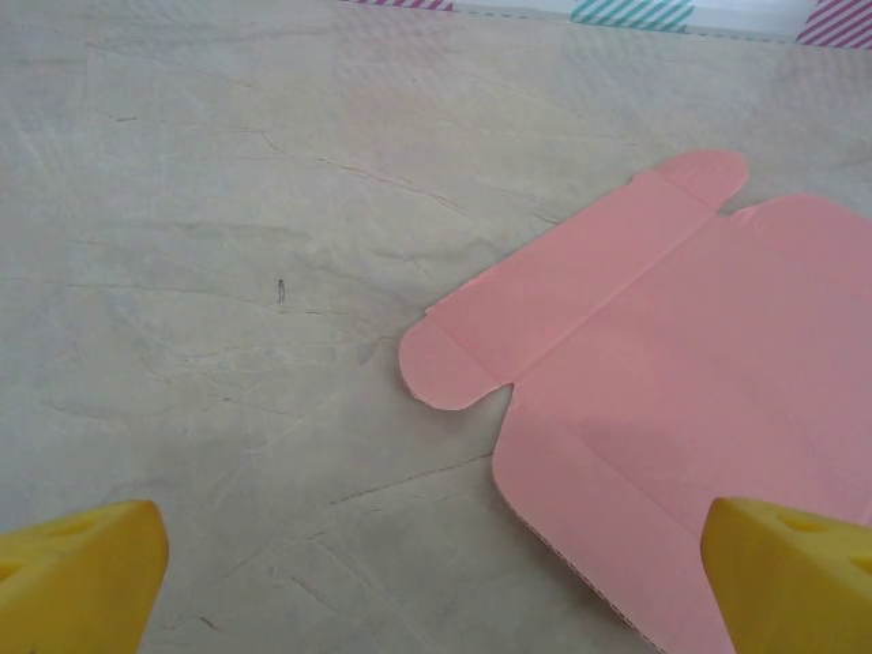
Query: Relative to the gripper, is the pink card on the left?
a: No
b: Yes
Result: a: No
Query: How far back from the lens is the pink card?
a: 13.8 centimeters
b: 19.5 centimeters
Result: b: 19.5 centimeters
